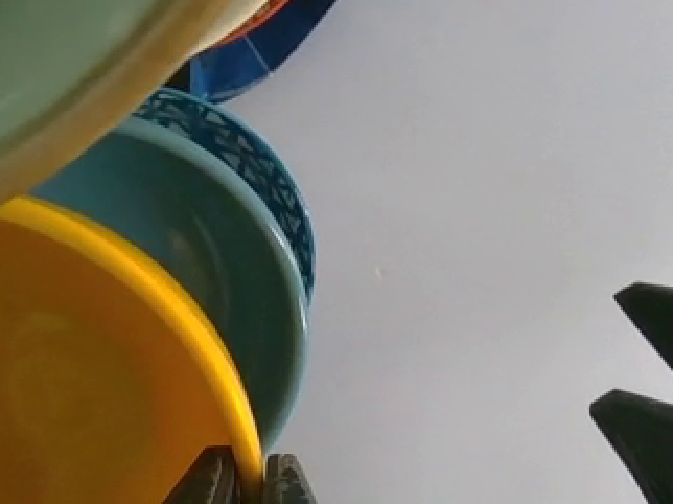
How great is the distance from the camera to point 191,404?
151 millimetres

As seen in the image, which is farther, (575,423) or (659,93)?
(575,423)

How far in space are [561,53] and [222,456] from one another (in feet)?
1.64

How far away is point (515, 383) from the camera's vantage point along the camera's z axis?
0.63 meters

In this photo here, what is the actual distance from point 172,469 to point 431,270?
18.38 inches

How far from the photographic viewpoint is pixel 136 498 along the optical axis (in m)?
0.16

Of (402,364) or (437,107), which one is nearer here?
(437,107)

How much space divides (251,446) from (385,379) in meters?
0.51

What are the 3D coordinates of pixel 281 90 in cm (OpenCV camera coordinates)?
(-3.9, -11.0, 57.7)

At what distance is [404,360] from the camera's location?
0.63 metres

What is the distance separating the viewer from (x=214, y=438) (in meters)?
0.15

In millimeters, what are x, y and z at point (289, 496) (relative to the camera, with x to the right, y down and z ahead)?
(-7, 35, 113)

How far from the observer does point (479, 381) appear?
63.4 centimetres

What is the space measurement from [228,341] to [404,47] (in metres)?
0.40

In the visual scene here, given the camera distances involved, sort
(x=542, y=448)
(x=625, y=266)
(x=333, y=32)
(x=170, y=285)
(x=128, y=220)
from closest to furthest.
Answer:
1. (x=170, y=285)
2. (x=128, y=220)
3. (x=333, y=32)
4. (x=625, y=266)
5. (x=542, y=448)

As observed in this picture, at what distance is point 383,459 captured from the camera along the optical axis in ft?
2.15

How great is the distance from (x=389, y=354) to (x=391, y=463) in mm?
96

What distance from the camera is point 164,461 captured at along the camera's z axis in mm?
159

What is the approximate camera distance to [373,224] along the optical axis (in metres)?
0.60

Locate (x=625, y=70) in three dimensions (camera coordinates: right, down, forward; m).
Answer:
(0.195, -0.121, 0.573)

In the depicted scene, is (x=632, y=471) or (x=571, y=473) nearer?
(x=632, y=471)

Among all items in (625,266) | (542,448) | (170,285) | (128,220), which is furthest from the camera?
(542,448)

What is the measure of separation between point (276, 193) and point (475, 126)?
35.1cm
